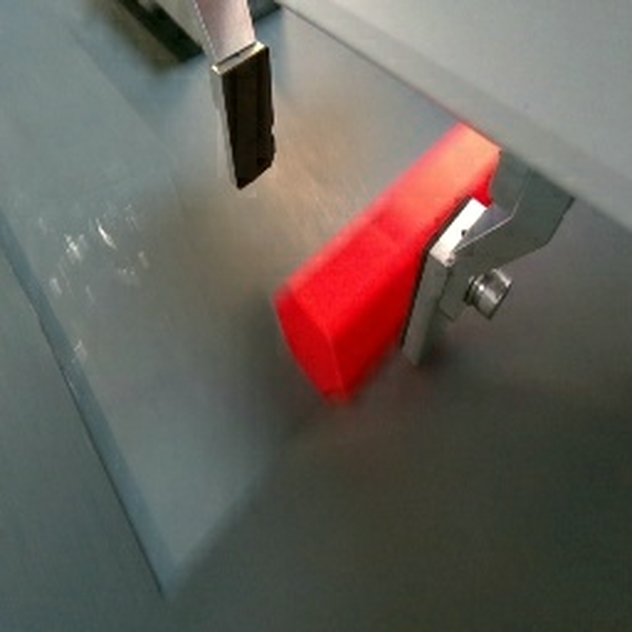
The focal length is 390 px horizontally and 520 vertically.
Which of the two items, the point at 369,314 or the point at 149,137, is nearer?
the point at 369,314

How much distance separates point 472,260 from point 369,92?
0.17m

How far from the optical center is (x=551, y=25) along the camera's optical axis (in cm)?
5.5

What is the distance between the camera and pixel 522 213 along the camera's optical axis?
0.09m

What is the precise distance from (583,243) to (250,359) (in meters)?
0.17

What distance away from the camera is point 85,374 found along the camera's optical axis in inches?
6.37

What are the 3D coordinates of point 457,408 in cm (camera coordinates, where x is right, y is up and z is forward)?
(6.0, -2.8, 15.5)

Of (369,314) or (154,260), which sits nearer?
(369,314)

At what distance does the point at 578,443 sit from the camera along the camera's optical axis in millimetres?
149

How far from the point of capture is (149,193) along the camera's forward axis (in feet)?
0.68

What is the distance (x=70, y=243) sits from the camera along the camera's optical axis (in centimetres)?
19.3

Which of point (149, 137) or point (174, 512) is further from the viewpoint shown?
point (149, 137)

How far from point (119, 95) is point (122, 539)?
212mm

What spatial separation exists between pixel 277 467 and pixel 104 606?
0.06 meters

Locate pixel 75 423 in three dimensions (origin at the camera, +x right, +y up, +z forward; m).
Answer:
(-0.086, -0.030, 0.141)

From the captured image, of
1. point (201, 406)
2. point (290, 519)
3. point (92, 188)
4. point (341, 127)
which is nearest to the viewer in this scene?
point (290, 519)

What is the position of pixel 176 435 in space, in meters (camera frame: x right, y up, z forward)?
(-0.052, -0.035, 0.151)

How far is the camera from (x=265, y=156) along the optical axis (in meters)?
0.17

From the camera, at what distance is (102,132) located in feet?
0.75

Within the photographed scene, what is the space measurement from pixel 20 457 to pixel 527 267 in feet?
0.71

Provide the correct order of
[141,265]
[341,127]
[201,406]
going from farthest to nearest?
[341,127] > [141,265] > [201,406]

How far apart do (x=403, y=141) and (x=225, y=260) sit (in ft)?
0.40

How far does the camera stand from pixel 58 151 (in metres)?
0.22
